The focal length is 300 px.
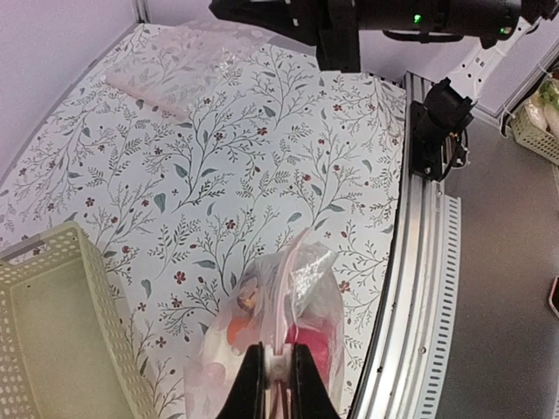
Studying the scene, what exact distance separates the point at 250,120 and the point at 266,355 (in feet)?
1.555

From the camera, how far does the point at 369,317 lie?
1.261 feet

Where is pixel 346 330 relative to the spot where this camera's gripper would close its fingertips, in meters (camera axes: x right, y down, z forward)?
(0.094, 0.119, 0.281)

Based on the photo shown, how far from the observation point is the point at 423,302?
399 mm

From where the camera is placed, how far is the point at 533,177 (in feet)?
1.799

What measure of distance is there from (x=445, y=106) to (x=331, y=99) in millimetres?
227

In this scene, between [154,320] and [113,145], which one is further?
[113,145]

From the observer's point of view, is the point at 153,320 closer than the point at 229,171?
Yes

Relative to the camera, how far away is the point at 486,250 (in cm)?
44.8

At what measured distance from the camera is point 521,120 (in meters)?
0.566

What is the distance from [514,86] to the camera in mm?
537

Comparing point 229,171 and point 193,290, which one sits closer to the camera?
point 193,290

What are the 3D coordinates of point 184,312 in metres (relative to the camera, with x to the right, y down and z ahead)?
(-0.122, 0.141, 0.365)

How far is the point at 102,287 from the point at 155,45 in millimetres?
558

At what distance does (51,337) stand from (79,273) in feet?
0.360

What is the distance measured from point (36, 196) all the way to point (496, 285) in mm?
833

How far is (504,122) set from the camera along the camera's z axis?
0.607 m

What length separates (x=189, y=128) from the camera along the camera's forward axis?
19.49 inches

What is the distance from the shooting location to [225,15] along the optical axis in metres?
0.180

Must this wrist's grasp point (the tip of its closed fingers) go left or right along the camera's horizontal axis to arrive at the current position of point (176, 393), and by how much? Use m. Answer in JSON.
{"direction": "left", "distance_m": 0.129}

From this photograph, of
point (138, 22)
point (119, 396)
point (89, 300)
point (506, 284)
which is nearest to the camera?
point (119, 396)

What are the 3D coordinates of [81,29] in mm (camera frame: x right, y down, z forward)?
(-448, -405, 499)

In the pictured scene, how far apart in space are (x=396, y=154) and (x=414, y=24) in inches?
15.80

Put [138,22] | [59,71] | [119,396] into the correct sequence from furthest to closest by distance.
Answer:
[138,22] → [59,71] → [119,396]

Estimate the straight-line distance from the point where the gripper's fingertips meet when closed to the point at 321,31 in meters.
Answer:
0.167

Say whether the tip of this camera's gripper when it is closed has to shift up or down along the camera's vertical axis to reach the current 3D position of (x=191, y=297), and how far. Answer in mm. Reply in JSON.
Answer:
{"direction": "down", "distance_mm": 71}

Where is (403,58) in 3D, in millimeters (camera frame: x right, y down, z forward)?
(306, -355, 618)
